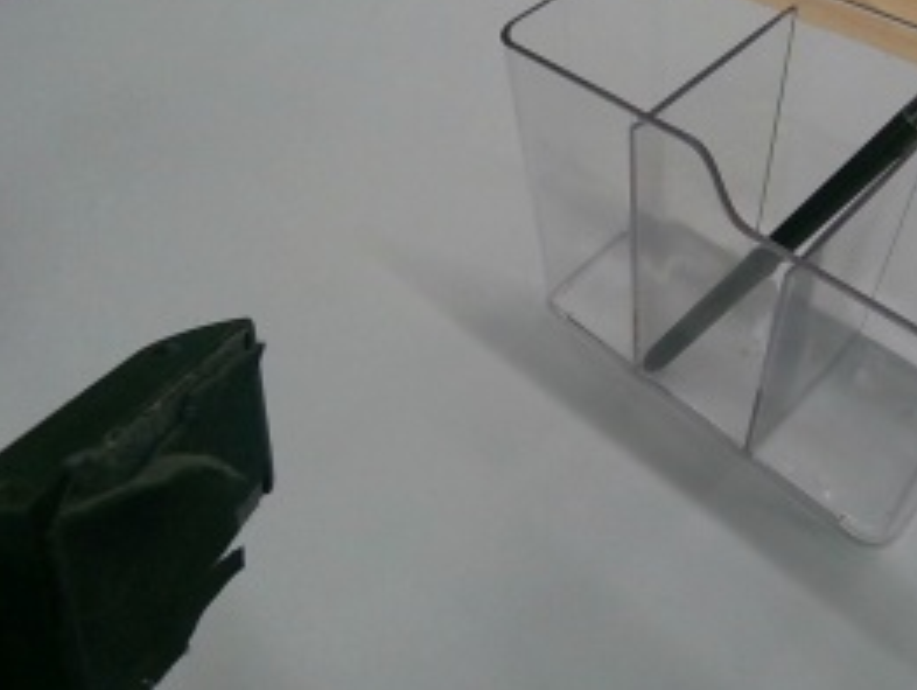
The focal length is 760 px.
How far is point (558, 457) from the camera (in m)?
0.223
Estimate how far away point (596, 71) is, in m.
0.204
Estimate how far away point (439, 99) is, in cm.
32.9
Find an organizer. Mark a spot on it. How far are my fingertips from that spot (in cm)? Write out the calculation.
Where the fingertips would meet: at (622, 355), depth ≈ 11.2 cm
Organizer: at (708, 78), depth ≈ 17.0 cm
Ahead = object depth − fingertip depth = 17.0 − 11.2 = 5.8 cm
Right of the fingertips ≈ 2.4 cm
Down from the fingertips ≈ -5.8 cm
Distance = √(ahead² + right² + down²) = √(5.8² + 2.4² + (-5.8)²) = 8.5 cm
